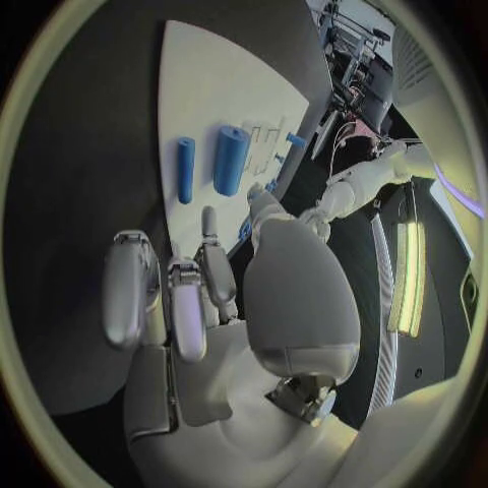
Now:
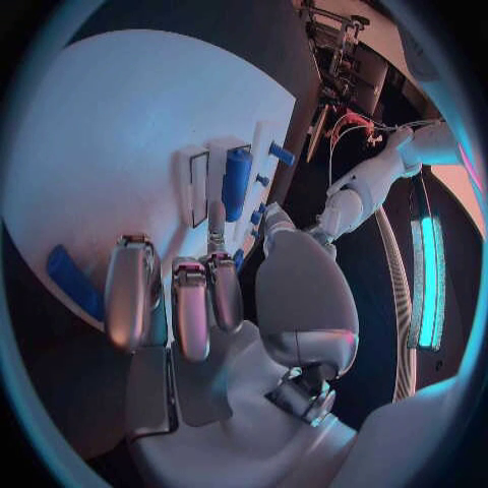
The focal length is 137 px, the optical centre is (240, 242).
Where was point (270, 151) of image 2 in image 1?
[287, 139]
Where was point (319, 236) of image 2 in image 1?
[316, 217]
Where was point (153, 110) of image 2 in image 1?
[243, 95]
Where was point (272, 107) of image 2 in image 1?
[293, 107]
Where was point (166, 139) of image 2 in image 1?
[243, 113]
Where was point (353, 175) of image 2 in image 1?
[349, 171]
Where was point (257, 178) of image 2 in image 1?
[276, 156]
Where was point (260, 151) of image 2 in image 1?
[281, 137]
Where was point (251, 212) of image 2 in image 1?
[266, 183]
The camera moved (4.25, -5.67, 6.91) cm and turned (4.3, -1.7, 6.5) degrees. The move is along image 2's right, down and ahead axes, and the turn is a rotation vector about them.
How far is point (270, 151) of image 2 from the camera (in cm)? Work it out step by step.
In image 1: (287, 139)
Lens distortion: too large to triangulate
Depth by eye: about 21.0 cm
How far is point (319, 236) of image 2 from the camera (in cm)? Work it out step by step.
In image 1: (316, 217)
Lens distortion: too large to triangulate
Depth by eye: about 32.9 cm
